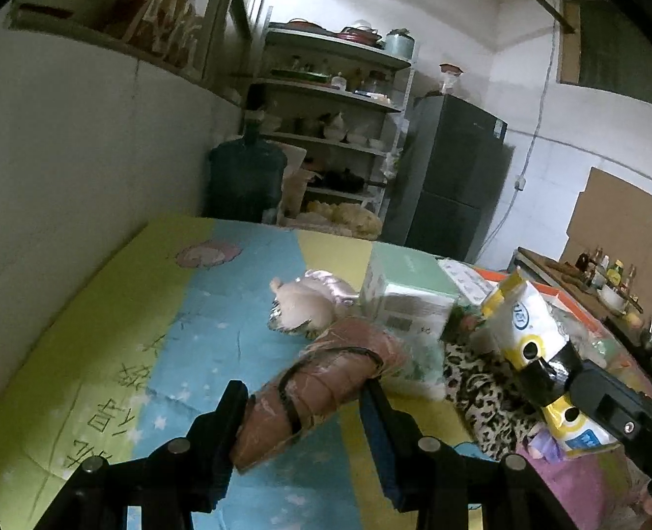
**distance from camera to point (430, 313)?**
9.2 in.

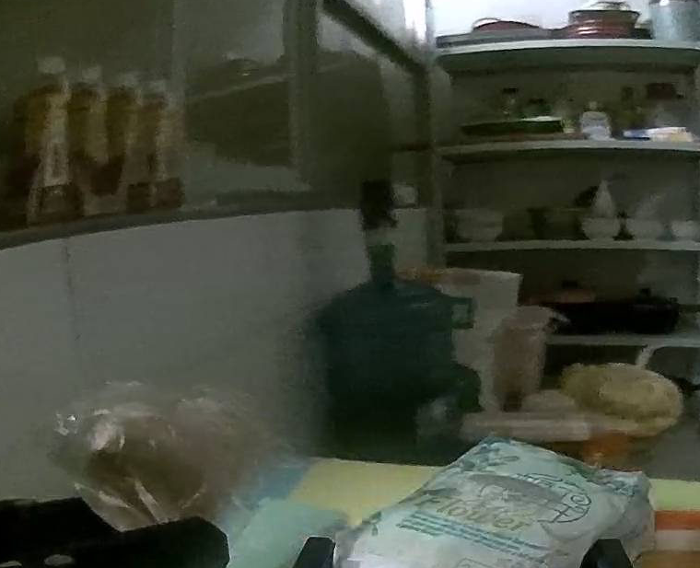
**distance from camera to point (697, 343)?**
67.6 in.

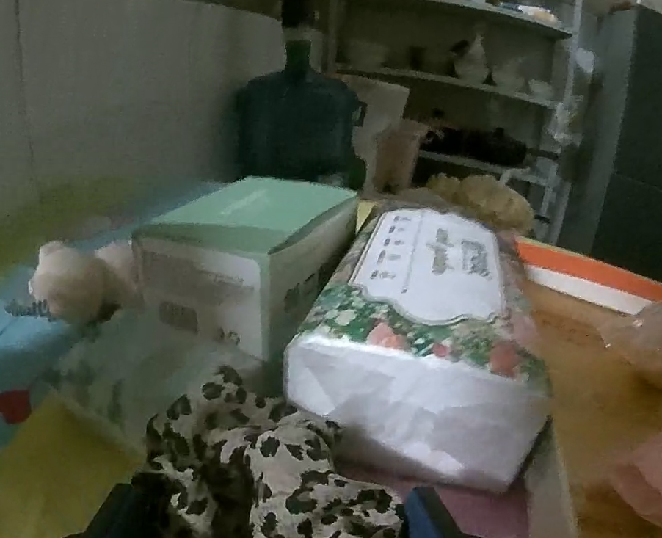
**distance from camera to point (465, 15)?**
68.0 in.

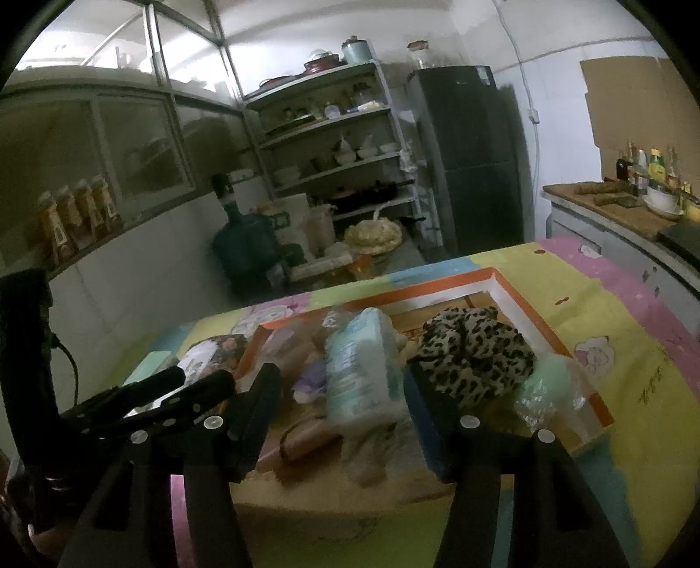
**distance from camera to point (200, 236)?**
36.5 in.

